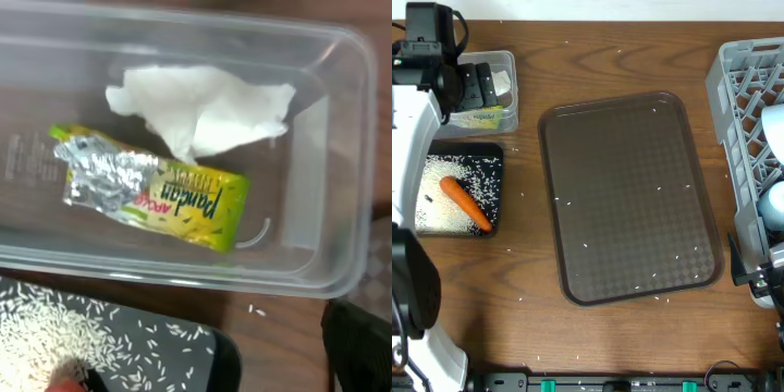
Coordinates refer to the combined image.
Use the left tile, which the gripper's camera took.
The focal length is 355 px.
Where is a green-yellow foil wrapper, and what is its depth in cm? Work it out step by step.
Position in the image: (155, 190)
Endpoints: (68, 164), (241, 217)
Size in the image = sqrt((241 - 68)^2 + (217 - 164)^2) = 181 px
Physical size ≈ 12.4 cm
Depth = focal length * physical size / size in the image = 355 * 12.4 / 181 = 24.3 cm
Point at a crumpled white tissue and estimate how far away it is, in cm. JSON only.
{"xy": [203, 109], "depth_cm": 21.4}
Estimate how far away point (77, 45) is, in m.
0.210
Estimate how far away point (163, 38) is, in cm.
19.2
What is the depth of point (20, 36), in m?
0.207
